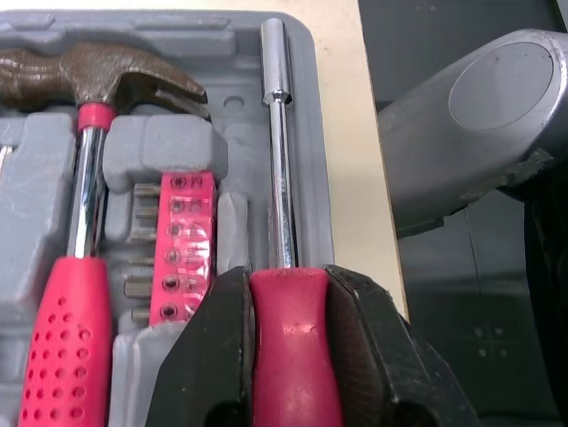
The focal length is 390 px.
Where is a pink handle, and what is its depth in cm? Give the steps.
Position in the image: (62, 419)
Endpoints: (27, 365), (108, 373)
Size in the image = √((108 − 27)² + (373 − 365)²) = 81 px
Physical size ≈ 2.1 cm
Depth = focal length × physical size / size in the image = 390 × 2.1 / 81 = 10.1 cm
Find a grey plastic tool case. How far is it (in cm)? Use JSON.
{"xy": [214, 45], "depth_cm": 13.9}
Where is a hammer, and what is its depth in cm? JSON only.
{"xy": [104, 79], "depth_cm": 12.9}
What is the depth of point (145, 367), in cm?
10.0
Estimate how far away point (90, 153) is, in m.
0.123
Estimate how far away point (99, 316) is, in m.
0.106
